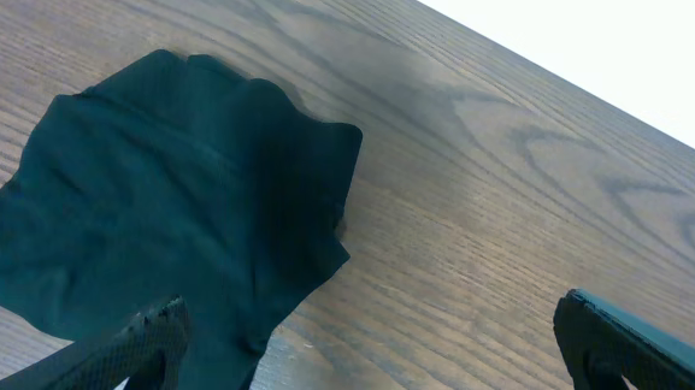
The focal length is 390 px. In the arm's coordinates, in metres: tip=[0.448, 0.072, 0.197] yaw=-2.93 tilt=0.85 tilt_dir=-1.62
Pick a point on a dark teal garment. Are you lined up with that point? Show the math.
Dark teal garment: pixel (166, 208)
Where the gripper would land if it went straight down: (290, 317)
Error right in the image ≈ -0.083 m
Error up in the image ≈ 0.061 m
Image right, in the arm's axes = (cos(yaw), sin(yaw)) = (cos(-2.93), sin(-2.93)) = (-0.978, -0.210)
Image up, in the arm's axes = (-sin(yaw), cos(yaw)) = (0.210, -0.978)
Move = error right × image right + error up × image up = -0.083 × (-0.978, -0.210) + 0.061 × (0.210, -0.978) = (0.094, -0.042) m
New position = tip + move = (0.448, 0.072) + (0.094, -0.042) = (0.542, 0.030) m
Distance to move = √(0.094² + (-0.042)²) = 0.103 m
Lined up (within 0.02 m)? 0.103 ≥ 0.02, so no
